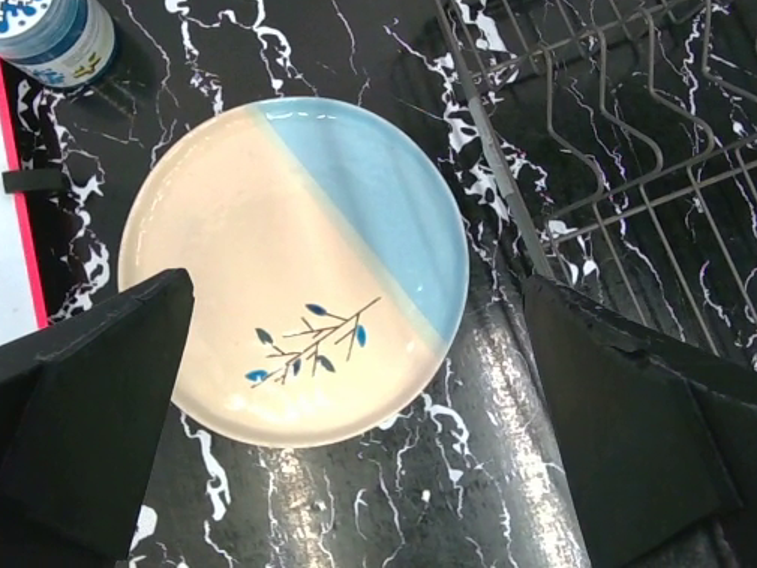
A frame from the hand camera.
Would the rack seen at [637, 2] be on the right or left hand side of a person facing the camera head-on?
left
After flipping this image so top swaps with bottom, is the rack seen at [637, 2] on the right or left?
right
